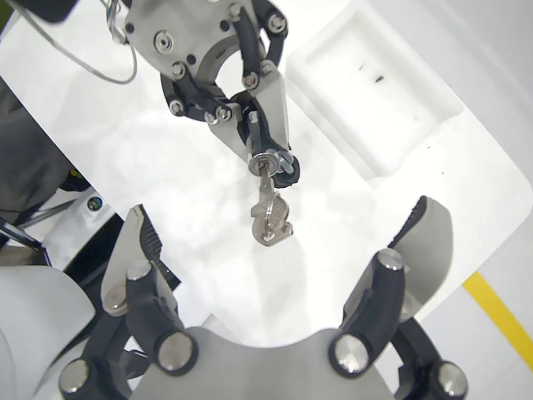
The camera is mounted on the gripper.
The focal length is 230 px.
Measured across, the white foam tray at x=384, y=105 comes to 256 mm.
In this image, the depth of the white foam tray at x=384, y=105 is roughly 401 mm.
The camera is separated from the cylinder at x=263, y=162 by 152 mm.
